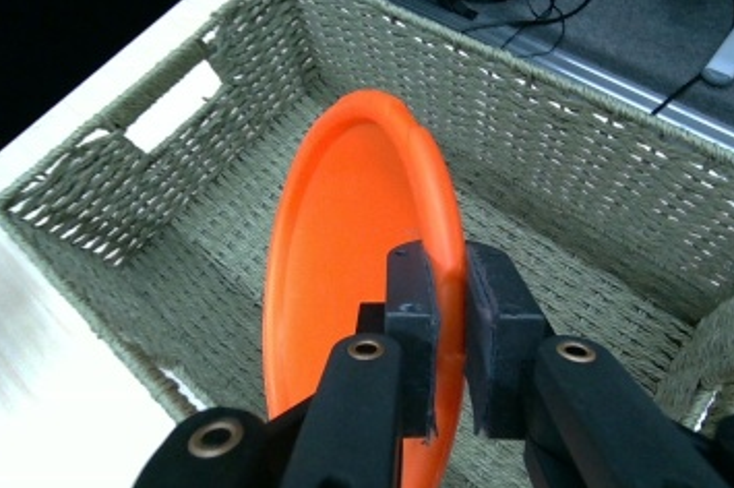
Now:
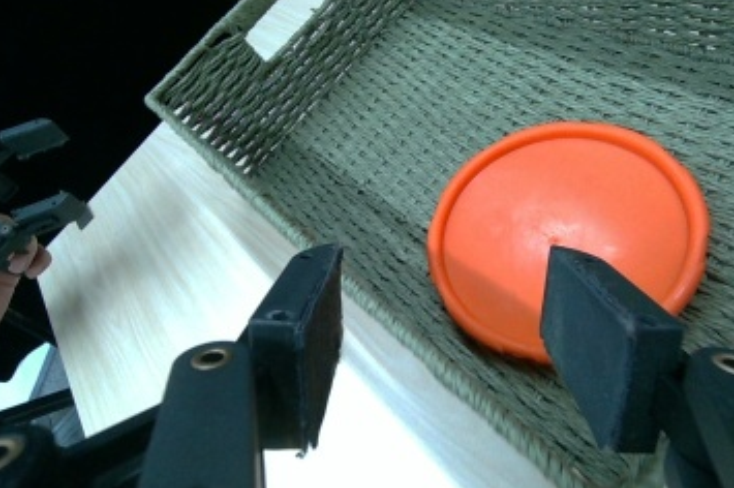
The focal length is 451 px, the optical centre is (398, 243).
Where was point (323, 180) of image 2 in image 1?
[213, 286]
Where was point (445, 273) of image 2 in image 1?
hidden
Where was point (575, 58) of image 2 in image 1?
[469, 193]
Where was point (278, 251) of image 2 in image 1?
hidden
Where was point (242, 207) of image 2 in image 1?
hidden
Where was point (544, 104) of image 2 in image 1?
hidden
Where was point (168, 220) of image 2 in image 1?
[3, 304]
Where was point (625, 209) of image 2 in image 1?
hidden
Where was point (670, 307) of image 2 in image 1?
hidden
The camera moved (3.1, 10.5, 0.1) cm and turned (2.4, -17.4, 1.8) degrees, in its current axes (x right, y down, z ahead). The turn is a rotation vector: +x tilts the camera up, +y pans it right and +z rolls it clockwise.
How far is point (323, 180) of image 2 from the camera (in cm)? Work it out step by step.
Match in image 1: (213, 286)
Lens distortion: small
With the camera's turn undone = (213, 286) rotated by (-2.4, 17.4, -1.8) degrees = (360, 305)
Shift in y = 305 - 180 = 125 px
Pixels from centre = 305 - 243 = 62 px
Depth = (focal length · move down - pixels from centre · move ahead) / shift = (451 · 10.5 - 62 · 0.1) / 125 = (4735.5 - 6.2) / 125 = 4729.3 / 125 = 37.8 cm
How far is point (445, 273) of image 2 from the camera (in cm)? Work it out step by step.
Match in image 1: hidden, so can't triangulate
Depth ≈ 27.0 cm
